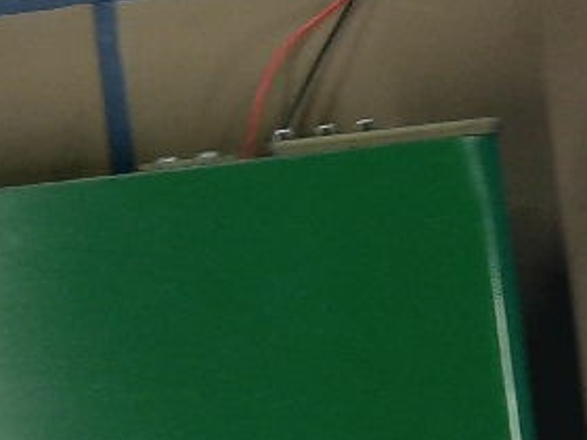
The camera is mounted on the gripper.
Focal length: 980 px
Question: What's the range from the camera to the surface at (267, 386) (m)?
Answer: 0.331m

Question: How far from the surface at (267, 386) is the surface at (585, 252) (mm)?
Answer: 156mm

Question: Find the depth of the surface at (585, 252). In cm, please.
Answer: 40.7cm

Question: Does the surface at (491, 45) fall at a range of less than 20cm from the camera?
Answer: no

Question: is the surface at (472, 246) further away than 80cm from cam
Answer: no

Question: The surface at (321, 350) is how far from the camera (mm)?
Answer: 332mm

